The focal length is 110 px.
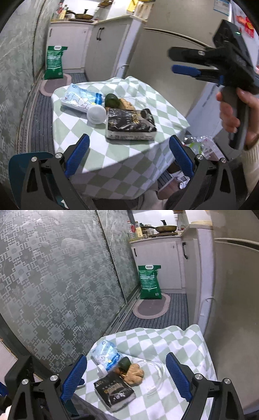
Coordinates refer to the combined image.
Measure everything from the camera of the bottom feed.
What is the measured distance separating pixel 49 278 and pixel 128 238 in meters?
1.189

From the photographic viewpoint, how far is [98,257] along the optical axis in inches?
29.08

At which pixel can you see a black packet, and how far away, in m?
[114,392], 0.156 m

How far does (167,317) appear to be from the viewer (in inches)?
40.33

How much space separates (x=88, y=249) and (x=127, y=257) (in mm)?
675

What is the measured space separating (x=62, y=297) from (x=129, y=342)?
1.458 feet

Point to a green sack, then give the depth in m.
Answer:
(149, 282), 1.277 m

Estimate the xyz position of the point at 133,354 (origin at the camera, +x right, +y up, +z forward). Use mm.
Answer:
(9, -93, 253)

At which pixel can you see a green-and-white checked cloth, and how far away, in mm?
(187, 346), 216 mm

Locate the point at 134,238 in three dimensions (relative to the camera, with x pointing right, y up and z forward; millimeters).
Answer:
(71, 930, 1140)

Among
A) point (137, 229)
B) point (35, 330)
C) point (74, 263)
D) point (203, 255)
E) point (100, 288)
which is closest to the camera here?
point (203, 255)

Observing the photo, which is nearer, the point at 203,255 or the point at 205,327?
the point at 203,255

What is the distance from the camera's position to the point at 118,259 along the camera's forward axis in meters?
1.049

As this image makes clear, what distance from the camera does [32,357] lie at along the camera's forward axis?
33.5cm

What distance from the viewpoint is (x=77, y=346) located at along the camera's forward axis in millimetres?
598

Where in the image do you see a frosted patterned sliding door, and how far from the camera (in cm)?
(52, 282), 44.4 cm

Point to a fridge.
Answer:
(240,309)

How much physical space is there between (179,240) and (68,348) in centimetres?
138.2

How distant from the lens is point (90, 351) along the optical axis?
0.921 feet

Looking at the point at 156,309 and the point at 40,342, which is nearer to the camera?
the point at 40,342

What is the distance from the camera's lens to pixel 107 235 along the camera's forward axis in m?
0.833

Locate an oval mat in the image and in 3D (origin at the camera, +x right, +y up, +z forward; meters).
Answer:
(152, 307), at (0.247, 0.079, 1.207)

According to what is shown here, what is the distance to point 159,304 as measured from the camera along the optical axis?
1.227 meters
